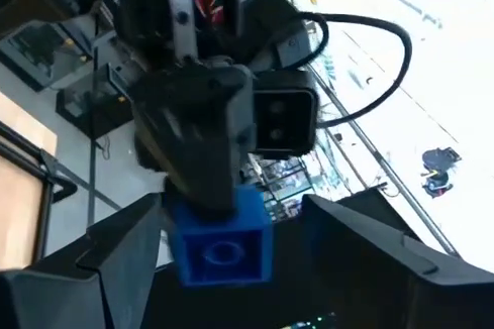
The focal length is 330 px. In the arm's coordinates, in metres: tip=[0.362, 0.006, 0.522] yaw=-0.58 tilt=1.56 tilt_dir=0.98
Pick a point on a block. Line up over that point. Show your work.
Block: at (219, 240)
Going straight down, the gripper lands at: (193, 226)
Offset right in the picture ≈ 0.011 m
Offset up in the picture ≈ 0.003 m
Picture right, in the arm's axes = (cos(yaw), sin(yaw)) = (cos(-0.58), sin(-0.58)) = (0.836, -0.548)
Picture up, in the arm's axes = (-sin(yaw), cos(yaw)) = (0.548, 0.836)
Move = offset right · picture right + offset up · picture up = 0.011 · (0.836, -0.548) + 0.003 · (0.548, 0.836) = (0.011, -0.004) m
Target = tip + move = (0.362, 0.006) + (0.011, -0.004) = (0.373, 0.002) m
Length of the move = √(0.011² + (-0.004)²) = 0.012 m
Lined up before moving (within 0.02 m)? 0.012 < 0.02, so yes
